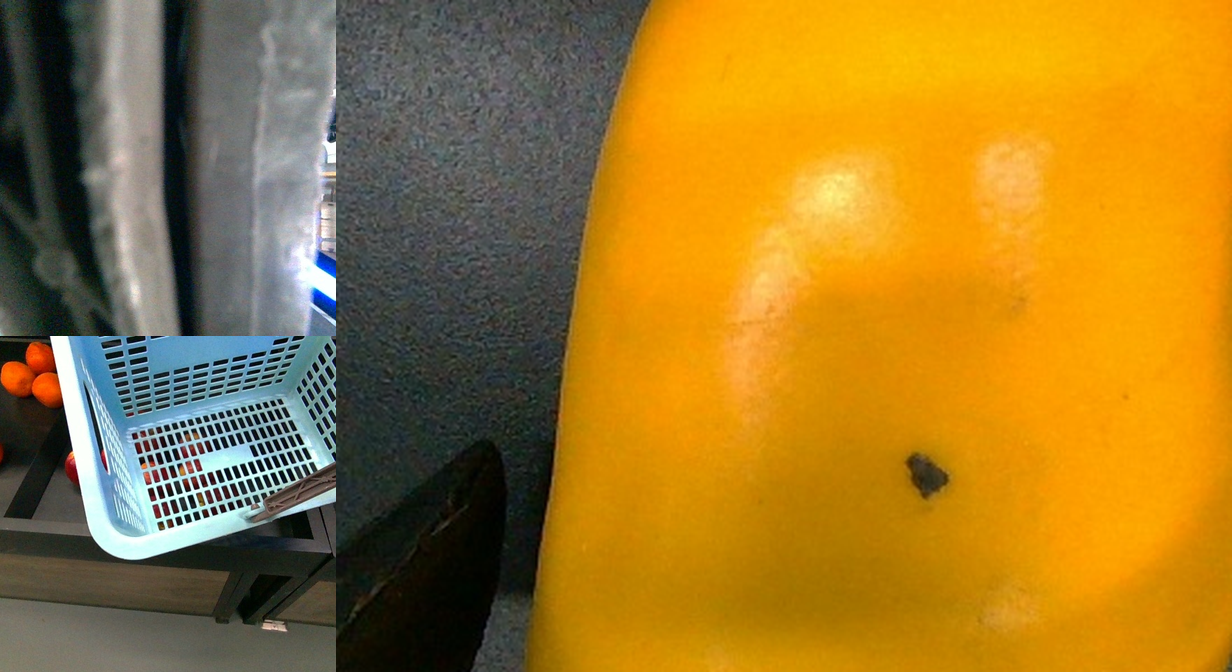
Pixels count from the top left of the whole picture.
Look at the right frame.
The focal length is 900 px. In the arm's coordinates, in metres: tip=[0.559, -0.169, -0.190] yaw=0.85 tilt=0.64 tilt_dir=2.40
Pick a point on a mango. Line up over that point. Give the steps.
Mango: at (911, 248)
Spot straight below the gripper: (866, 481)
Error right in the picture ≈ -0.001 m
Error up in the picture ≈ 0.021 m
Picture right, in the arm's axes = (cos(yaw), sin(yaw)) = (cos(0.85), sin(0.85)) = (0.660, 0.751)
Picture up, in the arm's axes = (-sin(yaw), cos(yaw)) = (-0.751, 0.660)
Move = error right × picture right + error up × picture up = -0.001 × (0.660, 0.751) + 0.021 × (-0.751, 0.660) = (-0.016, 0.013) m
Target = tip + move = (0.559, -0.169) + (-0.016, 0.013) = (0.543, -0.156) m
Length of the move = √((-0.016)² + 0.013²) = 0.021 m
Lined up before moving (within 0.02 m)? 0.021 ≥ 0.02, so no
